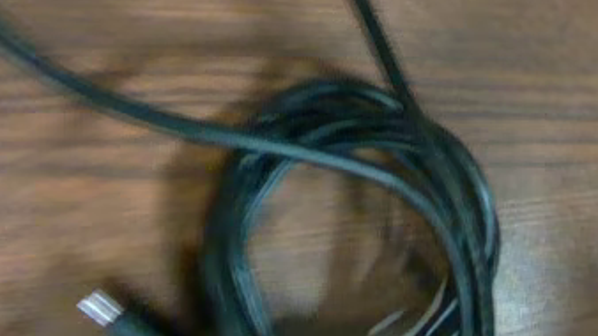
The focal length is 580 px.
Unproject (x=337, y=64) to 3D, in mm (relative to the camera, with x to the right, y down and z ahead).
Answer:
(14, -35, 200)

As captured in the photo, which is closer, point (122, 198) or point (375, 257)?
point (122, 198)

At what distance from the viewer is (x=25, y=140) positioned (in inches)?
6.86

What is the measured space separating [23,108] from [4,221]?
0.032 metres

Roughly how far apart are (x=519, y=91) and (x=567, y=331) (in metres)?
0.107

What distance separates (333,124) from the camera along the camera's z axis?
0.188 m

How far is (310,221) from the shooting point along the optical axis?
199 mm

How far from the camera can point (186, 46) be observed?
0.610 ft

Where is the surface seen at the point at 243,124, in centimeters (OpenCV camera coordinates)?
(-1.7, -1.4, 19.0)

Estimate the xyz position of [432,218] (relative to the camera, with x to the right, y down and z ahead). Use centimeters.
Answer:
(4.4, 1.7, 18.6)

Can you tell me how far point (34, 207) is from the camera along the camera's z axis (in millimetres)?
175

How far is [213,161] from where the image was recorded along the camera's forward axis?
18.9 cm

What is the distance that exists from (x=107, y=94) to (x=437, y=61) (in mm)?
113

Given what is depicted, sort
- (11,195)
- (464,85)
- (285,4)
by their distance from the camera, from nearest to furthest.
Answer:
(11,195) → (285,4) → (464,85)

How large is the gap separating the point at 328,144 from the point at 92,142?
0.070 metres

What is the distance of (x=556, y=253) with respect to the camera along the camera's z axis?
0.756 ft

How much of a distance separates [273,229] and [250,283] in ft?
0.065

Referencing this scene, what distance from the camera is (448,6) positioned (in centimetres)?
21.2

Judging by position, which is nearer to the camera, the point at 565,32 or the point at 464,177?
the point at 464,177

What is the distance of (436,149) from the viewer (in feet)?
0.622

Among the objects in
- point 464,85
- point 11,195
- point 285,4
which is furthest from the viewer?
point 464,85

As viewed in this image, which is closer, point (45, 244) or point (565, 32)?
point (45, 244)

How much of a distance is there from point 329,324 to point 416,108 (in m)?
0.082
